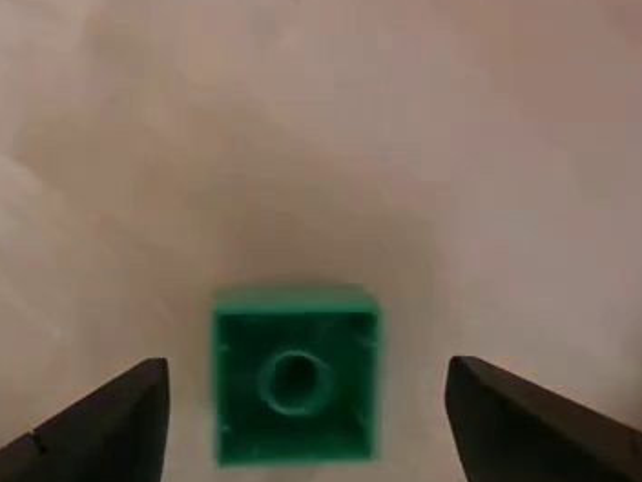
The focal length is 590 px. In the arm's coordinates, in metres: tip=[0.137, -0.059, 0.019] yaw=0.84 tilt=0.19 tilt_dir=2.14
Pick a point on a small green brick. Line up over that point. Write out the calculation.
Small green brick: pixel (296, 380)
Going straight down, the gripper lands at: (297, 357)
Error right in the image ≈ 0.000 m
Error up in the image ≈ -0.006 m
Image right, in the arm's axes = (cos(yaw), sin(yaw)) = (cos(0.84), sin(0.84)) = (0.667, 0.745)
Image up, in the arm's axes = (-sin(yaw), cos(yaw)) = (-0.745, 0.667)
Move = error right × image right + error up × image up = 0.000 × (0.667, 0.745) + (-0.006) × (-0.745, 0.667) = (0.004, -0.004) m
Target = tip + move = (0.137, -0.059) + (0.004, -0.004) = (0.141, -0.063) m
Length of the move = √(0.004² + (-0.004)²) = 0.006 m
Lined up to begin with (within 0.02 m)? 0.006 < 0.02, so yes
